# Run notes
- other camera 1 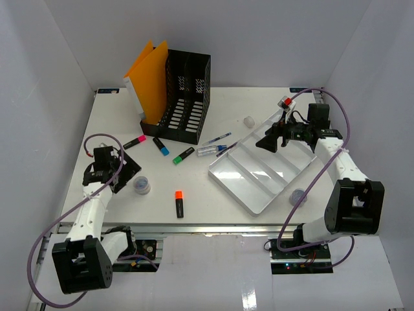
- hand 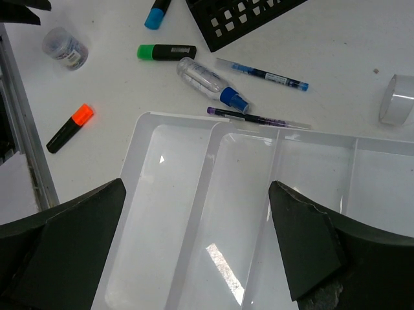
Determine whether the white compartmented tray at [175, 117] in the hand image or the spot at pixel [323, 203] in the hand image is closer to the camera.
spot at pixel [323, 203] in the hand image
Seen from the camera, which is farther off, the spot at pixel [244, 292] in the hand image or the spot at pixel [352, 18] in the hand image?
spot at pixel [352, 18] in the hand image
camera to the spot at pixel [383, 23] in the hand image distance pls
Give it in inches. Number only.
12.5
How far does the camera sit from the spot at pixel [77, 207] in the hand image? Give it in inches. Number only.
3.9
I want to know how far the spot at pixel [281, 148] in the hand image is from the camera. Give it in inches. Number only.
12.4
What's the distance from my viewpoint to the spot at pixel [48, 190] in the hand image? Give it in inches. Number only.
17.9
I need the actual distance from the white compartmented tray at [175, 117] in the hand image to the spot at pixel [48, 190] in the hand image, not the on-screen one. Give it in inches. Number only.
11.5
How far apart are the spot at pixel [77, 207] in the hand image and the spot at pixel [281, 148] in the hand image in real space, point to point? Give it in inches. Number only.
10.2
